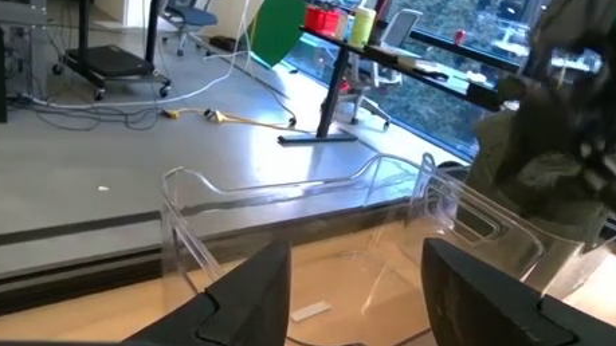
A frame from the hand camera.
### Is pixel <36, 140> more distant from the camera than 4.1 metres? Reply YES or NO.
NO

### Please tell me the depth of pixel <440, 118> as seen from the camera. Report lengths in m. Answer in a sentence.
The estimated depth of pixel <440, 118> from the camera is 3.54 metres.

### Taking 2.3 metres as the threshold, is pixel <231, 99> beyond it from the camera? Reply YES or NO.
YES

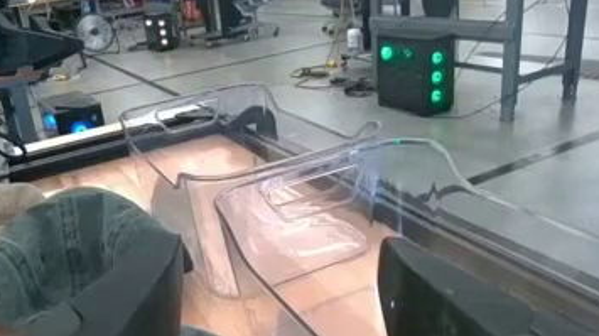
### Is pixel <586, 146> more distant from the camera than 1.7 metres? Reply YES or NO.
YES

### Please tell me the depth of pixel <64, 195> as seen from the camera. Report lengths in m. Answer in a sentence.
The estimated depth of pixel <64, 195> from the camera is 0.47 metres.

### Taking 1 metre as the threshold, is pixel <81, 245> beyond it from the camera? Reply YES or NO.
NO

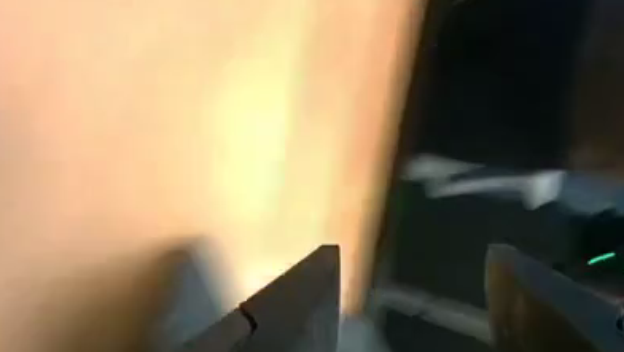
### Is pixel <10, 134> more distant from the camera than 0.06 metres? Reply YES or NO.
YES

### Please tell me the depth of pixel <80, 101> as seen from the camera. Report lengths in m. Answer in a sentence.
The estimated depth of pixel <80, 101> from the camera is 0.13 metres.

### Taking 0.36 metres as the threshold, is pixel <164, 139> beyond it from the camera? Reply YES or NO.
NO

